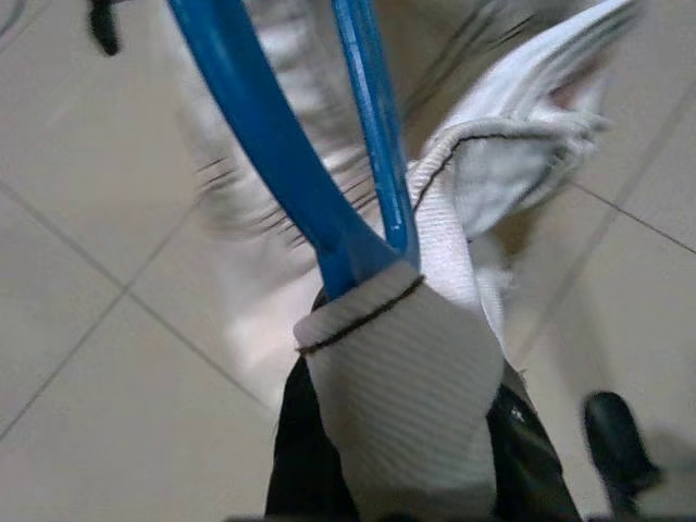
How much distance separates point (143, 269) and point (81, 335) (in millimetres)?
168

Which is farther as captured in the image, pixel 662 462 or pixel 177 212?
pixel 177 212

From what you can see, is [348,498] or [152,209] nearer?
[348,498]

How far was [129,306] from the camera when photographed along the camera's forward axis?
2.658 feet

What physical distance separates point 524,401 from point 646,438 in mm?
702

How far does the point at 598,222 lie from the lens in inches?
27.30

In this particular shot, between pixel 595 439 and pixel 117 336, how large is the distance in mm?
793

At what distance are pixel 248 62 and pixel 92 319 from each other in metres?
0.899

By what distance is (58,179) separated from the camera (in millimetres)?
889

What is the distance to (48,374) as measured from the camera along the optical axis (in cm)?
81.7

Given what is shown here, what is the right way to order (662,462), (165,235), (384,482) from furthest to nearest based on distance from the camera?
(165,235)
(662,462)
(384,482)

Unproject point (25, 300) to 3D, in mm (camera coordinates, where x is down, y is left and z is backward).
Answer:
(77, 625, -852)

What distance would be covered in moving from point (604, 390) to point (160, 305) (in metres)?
0.733

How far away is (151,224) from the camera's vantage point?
0.834 meters

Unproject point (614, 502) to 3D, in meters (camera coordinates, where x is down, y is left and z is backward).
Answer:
(0.324, -0.354, -0.589)

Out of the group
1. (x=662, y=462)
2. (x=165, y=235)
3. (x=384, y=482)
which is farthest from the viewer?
(x=165, y=235)

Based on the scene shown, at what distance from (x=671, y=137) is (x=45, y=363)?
1.155m

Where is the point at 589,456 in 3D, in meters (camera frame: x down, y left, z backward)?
(0.274, -0.335, -0.616)

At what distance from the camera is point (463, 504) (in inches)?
2.31

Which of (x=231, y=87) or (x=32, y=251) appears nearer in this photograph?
(x=231, y=87)

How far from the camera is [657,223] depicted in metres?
0.680

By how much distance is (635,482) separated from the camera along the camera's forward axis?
58.0cm

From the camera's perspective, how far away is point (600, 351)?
647mm
